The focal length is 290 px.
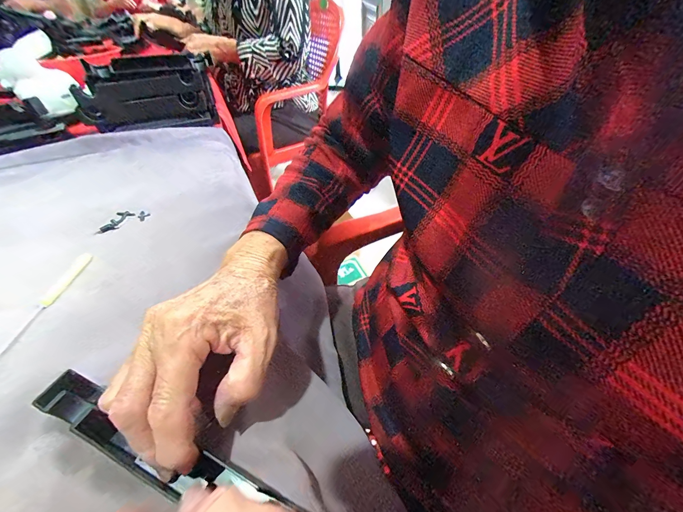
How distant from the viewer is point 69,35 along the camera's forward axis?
1.070 meters

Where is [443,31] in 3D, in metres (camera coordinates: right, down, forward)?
(0.062, -0.137, 0.177)

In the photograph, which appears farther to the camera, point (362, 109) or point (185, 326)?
point (362, 109)

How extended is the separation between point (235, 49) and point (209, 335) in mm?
903

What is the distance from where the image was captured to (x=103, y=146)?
1.516ft

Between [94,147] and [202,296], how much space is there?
1.497 ft

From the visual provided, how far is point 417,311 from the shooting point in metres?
0.222

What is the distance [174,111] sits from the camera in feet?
1.698

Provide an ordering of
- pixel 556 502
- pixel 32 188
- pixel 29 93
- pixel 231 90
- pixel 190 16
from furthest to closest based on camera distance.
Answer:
pixel 190 16 → pixel 231 90 → pixel 29 93 → pixel 32 188 → pixel 556 502

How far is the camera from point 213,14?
829 millimetres

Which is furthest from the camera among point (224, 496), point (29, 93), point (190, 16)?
point (190, 16)

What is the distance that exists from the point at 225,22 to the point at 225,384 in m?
1.005

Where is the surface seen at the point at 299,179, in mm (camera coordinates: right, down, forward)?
(-41, -76, 287)

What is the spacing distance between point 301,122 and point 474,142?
89.9cm

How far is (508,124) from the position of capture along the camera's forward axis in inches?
5.87

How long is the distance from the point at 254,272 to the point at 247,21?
0.862 metres

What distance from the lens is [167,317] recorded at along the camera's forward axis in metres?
0.164

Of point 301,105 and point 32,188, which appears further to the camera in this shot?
point 301,105

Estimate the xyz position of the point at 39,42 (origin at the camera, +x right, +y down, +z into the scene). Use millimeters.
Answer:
(-555, -392, 533)

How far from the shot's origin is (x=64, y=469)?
0.573ft

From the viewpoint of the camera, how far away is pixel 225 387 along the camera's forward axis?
172 mm

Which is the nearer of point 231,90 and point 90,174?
point 90,174

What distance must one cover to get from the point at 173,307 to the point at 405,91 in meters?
0.206
